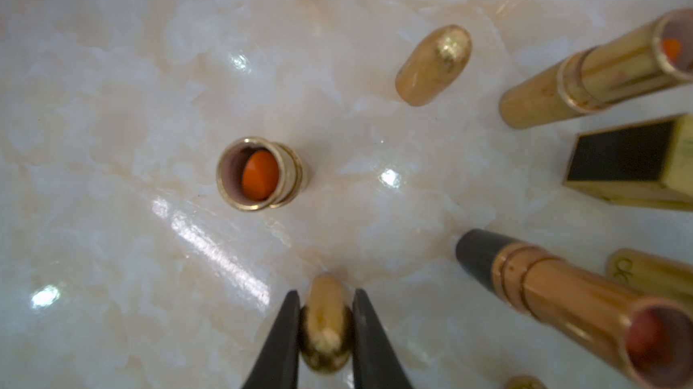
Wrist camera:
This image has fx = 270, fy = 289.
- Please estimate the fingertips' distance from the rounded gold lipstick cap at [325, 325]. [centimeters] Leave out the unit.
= 1.9
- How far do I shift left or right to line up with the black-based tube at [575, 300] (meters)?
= right: 0.056
